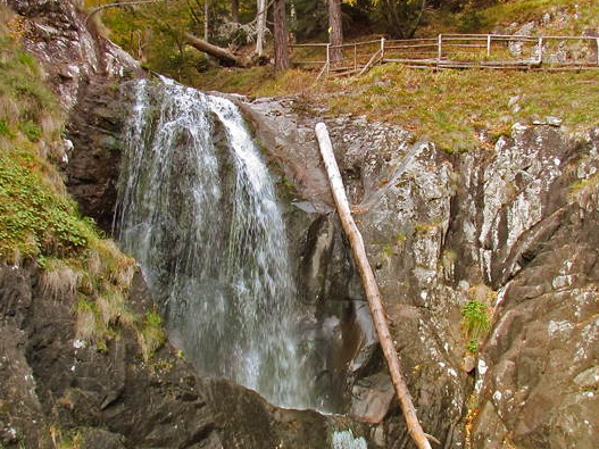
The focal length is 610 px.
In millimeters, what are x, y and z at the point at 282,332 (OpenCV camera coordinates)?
(-310, 2106, 11926)

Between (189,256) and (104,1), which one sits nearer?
(189,256)

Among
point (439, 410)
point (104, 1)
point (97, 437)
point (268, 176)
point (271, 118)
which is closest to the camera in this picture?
point (97, 437)

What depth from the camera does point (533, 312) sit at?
11513 millimetres

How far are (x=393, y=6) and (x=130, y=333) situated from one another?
17.1 metres

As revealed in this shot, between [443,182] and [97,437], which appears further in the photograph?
[443,182]

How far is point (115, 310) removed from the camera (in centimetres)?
845

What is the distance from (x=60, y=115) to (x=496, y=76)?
1124cm

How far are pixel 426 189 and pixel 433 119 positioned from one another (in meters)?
2.40

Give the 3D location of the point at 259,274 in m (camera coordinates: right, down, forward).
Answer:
(-0.77, 1.01, 12.30)

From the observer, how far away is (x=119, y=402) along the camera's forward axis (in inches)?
314

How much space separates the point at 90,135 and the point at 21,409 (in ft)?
21.0

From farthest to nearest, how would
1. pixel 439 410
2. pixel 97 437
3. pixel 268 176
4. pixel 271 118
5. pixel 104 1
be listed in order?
pixel 104 1 → pixel 271 118 → pixel 268 176 → pixel 439 410 → pixel 97 437

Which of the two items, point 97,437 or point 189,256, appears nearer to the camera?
point 97,437

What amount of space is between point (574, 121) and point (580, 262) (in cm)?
380

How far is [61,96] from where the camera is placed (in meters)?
11.8

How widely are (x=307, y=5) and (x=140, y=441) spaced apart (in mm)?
22560

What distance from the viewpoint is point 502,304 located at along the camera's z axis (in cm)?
1208

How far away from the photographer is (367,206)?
13.5m

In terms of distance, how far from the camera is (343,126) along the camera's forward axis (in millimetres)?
15439

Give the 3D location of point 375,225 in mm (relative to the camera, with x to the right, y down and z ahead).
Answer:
(1663, 33, 13169)

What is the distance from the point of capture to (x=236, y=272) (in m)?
12.2

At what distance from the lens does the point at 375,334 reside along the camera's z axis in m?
11.7
